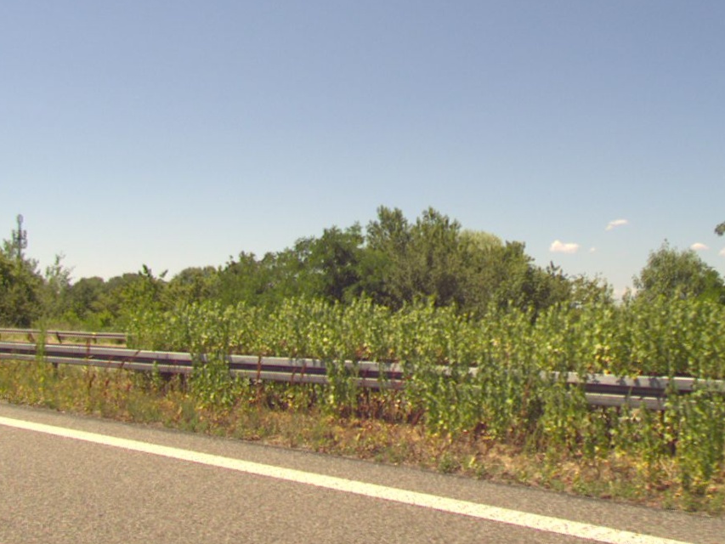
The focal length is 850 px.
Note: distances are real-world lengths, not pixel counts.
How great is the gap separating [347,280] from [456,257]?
18.3 ft

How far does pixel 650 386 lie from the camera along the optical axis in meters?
7.65

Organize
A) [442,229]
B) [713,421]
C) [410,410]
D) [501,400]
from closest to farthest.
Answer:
[713,421], [501,400], [410,410], [442,229]

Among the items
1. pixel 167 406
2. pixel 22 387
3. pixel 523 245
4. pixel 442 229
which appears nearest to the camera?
pixel 167 406

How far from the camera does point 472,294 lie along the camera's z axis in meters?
38.7

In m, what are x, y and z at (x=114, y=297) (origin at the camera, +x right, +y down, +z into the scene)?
(-18.54, 1.93, 63.77)

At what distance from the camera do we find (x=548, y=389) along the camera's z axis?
825cm

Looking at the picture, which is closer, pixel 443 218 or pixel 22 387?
pixel 22 387

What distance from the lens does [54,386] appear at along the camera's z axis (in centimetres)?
1401

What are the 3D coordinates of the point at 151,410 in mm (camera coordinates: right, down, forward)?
(-2769, 1781, 11141)

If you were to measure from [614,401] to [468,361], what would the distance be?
71.6 inches

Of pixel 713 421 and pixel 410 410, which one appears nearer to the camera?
pixel 713 421

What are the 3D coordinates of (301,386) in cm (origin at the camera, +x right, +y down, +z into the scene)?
(-80, 147, 1113)

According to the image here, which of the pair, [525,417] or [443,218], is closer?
[525,417]

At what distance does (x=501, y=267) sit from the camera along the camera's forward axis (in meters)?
43.8

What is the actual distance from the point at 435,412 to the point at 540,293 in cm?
2799

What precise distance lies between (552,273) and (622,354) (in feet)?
104

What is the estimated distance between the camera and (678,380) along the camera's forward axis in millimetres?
7483

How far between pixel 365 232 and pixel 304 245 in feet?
11.4

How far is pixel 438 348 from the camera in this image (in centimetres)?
944

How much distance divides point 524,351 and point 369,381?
2029 mm

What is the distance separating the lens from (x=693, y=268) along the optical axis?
1300 inches

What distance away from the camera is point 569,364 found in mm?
8279
